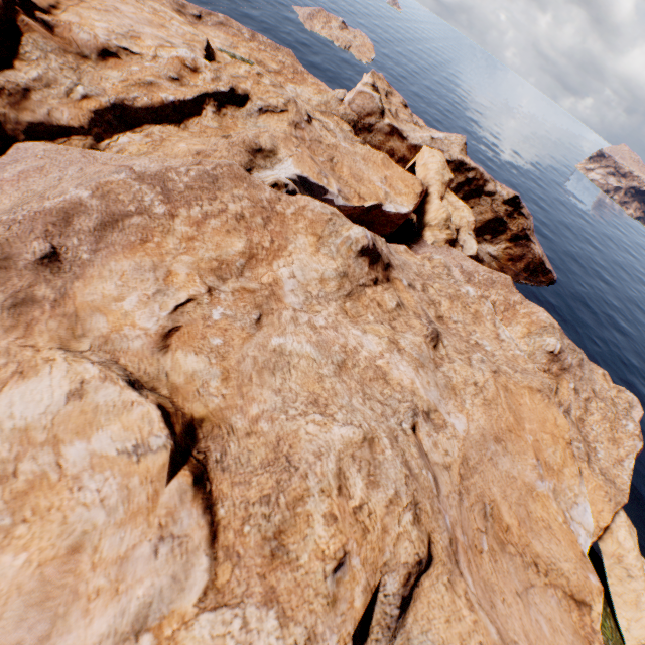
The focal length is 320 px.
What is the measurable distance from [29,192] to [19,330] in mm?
9958

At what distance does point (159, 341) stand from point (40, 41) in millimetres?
27453

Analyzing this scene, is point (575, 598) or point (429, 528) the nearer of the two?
point (429, 528)

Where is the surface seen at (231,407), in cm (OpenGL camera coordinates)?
(-427, -399, -1509)

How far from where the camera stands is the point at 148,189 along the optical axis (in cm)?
1900

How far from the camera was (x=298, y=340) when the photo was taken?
1898cm

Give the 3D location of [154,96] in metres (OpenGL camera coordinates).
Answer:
(-14.15, 19.08, -27.20)

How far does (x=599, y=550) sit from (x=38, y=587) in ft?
153

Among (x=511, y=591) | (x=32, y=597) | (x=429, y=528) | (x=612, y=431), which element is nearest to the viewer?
(x=32, y=597)

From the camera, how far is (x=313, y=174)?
96.7 feet

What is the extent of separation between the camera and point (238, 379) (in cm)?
1606

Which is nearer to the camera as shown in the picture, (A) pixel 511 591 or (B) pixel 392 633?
(B) pixel 392 633

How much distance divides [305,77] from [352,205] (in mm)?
38555

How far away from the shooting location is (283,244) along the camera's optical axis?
2327 cm

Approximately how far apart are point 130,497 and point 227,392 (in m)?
5.49

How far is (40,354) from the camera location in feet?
41.3

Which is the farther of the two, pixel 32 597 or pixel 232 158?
pixel 232 158

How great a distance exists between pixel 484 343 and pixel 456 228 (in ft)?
80.6

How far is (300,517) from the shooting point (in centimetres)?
1211

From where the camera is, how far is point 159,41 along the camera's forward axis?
107 ft

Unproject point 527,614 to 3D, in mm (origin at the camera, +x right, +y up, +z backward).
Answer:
(9574, -13620, -15055)

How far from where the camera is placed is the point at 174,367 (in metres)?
15.1

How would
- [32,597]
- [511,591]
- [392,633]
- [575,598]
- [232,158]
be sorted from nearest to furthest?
[32,597]
[392,633]
[511,591]
[575,598]
[232,158]
